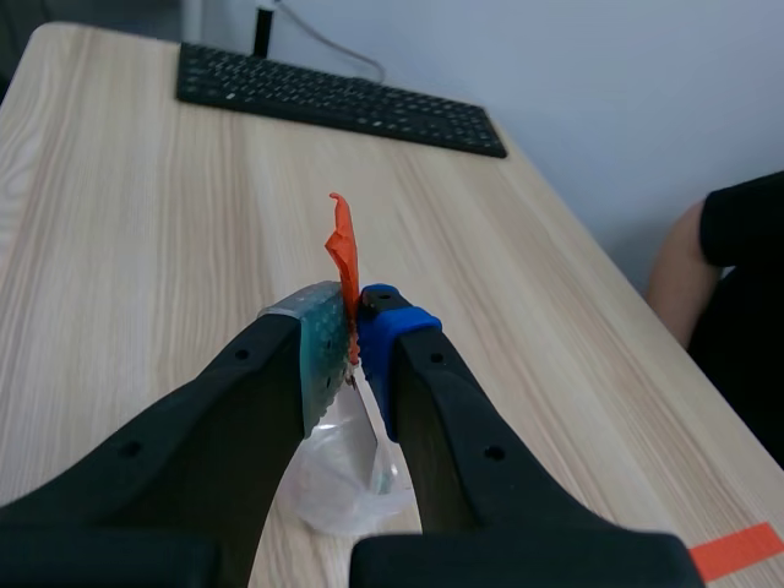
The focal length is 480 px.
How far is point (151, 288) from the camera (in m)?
0.326
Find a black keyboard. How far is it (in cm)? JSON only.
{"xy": [218, 79], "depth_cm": 52.2}
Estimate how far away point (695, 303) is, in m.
0.646
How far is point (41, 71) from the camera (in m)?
0.450
